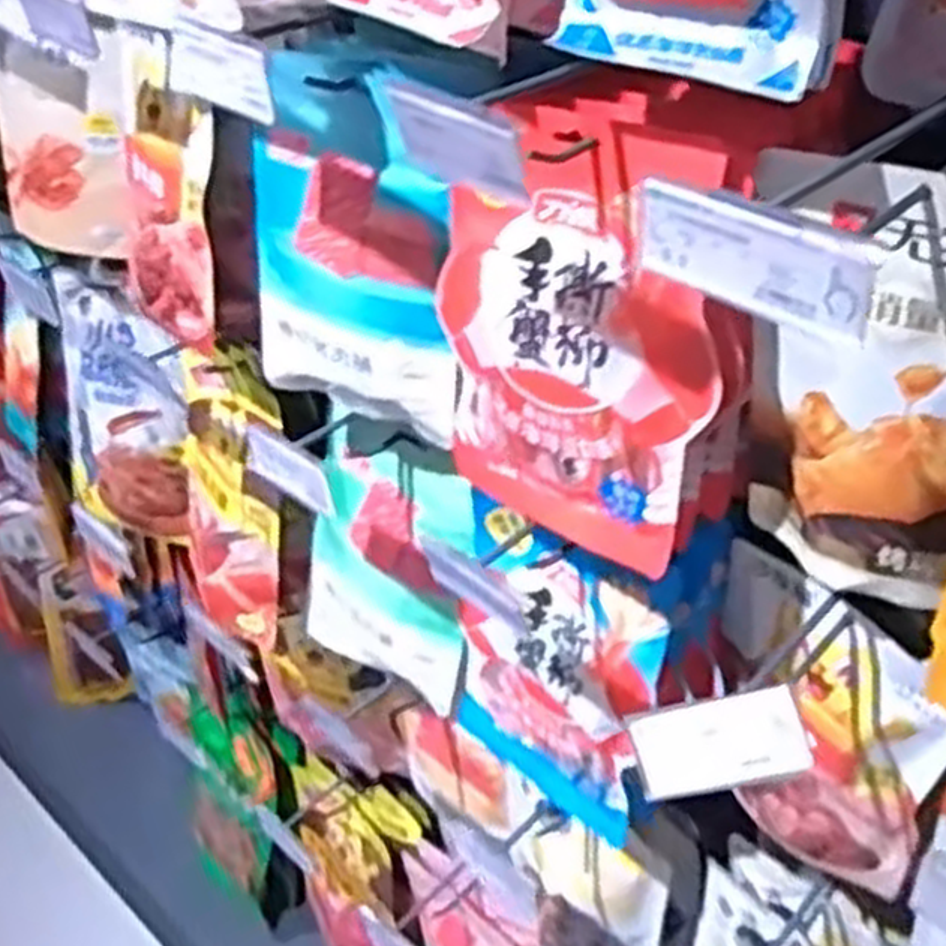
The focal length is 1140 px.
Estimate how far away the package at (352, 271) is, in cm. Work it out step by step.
Edge pixels: (340, 47), (355, 405)
Physical size ≈ 23.4 cm
Size in the image = √((355 - 340)² + (405 - 47)²) = 358 px
Distance from the camera = focal length · physical size / size in the image = 1140 · 23.4 / 358 = 74.5 cm
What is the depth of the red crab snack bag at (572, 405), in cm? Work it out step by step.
Edge pixels: (582, 209), (582, 549)
Physical size ≈ 20.0 cm
Size in the image = 549 - 209 = 340 px
Distance from the camera = focal length · physical size / size in the image = 1140 · 20.0 / 340 = 67.1 cm
